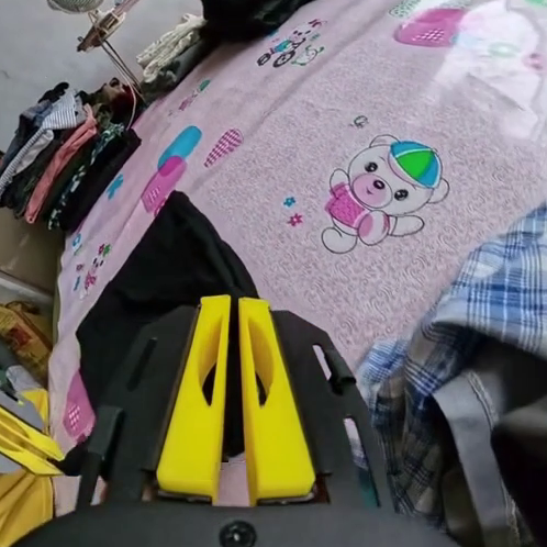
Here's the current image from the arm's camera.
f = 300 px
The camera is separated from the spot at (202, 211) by 428 millimetres.
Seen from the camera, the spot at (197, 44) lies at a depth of 832 millimetres.
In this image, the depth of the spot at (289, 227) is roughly 321 millimetres.
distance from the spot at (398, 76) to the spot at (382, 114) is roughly 78 millimetres
